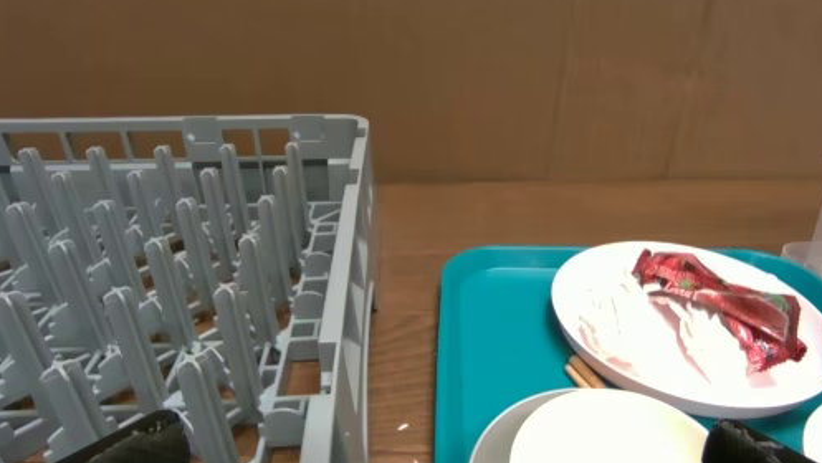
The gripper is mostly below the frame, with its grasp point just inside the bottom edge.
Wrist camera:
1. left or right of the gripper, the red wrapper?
Right.
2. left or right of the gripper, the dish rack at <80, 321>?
Left.
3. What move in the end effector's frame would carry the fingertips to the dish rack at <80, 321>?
Left: 22.3 cm / down: 10.8 cm / forward: 20.0 cm.
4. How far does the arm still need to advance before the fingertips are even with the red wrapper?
21.5 cm.
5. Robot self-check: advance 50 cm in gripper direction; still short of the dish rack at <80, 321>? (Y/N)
N.
